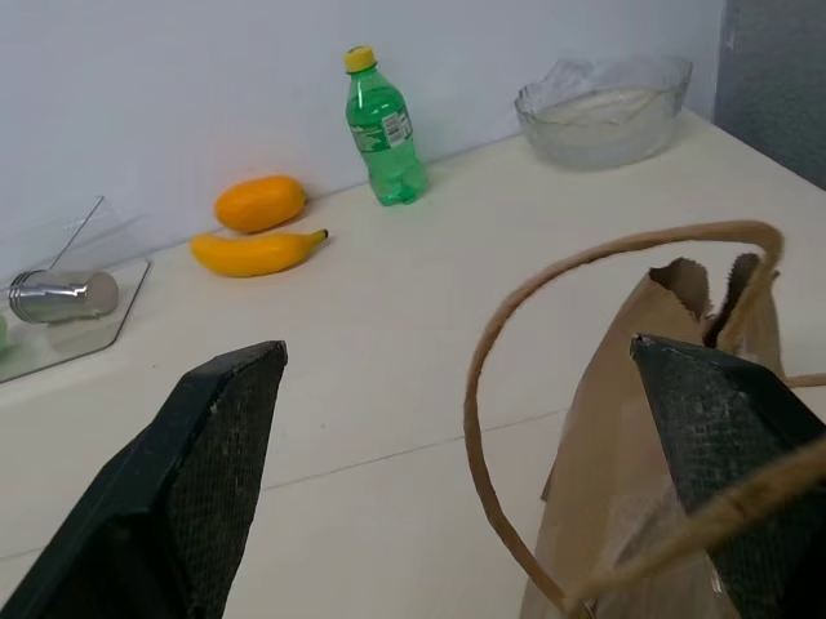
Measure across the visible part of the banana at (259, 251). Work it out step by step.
True span ≈ 3.9 cm
Edge pixels: (259, 236), (260, 273)
Span in pixels = √((260 − 259)² + (273 − 236)²) = 37 px
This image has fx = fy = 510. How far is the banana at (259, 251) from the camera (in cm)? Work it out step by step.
Distance from the camera = focal length × true span ÷ span in pixels = 510 × 3.9 ÷ 37 = 53.8 cm
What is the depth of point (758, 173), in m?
0.43
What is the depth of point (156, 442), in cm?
6.4
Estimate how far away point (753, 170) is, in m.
0.44
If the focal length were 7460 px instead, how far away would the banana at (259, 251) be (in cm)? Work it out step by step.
Distance from the camera = focal length × true span ÷ span in pixels = 7460 × 3.9 ÷ 37 = 786.3 cm
